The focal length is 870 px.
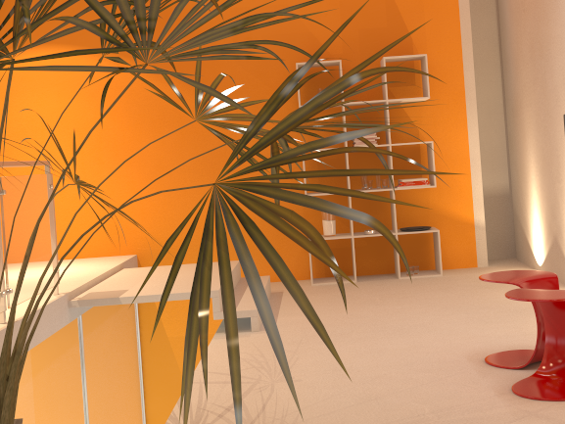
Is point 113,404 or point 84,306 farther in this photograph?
point 113,404

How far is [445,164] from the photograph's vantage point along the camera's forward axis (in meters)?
8.12

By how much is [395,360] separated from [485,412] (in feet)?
3.54

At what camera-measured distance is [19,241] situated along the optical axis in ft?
17.0

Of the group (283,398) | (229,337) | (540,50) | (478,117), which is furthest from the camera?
(478,117)

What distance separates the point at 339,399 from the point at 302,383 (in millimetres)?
383

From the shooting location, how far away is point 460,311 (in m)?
6.07

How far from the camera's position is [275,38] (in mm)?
8095

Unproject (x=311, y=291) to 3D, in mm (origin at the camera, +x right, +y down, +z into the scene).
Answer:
(255, 677, 7516)

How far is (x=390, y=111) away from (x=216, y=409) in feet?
14.9

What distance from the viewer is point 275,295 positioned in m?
7.46

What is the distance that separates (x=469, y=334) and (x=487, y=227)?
3474 mm

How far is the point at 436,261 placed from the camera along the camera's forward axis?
8034 mm

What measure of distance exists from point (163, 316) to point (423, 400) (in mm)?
4614

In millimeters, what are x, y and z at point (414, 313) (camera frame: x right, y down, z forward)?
(931, 714, 6131)

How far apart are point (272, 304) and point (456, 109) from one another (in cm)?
264

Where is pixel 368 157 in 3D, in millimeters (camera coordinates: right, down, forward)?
(813, -517, 8138)

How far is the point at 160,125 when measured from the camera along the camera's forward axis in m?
8.19

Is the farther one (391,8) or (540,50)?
(391,8)

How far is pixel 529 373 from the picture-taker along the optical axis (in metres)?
4.34

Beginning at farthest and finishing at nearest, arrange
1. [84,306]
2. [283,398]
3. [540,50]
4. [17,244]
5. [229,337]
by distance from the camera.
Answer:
[540,50] → [84,306] → [17,244] → [283,398] → [229,337]

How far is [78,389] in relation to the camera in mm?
6289

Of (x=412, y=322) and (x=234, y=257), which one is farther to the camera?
(x=234, y=257)
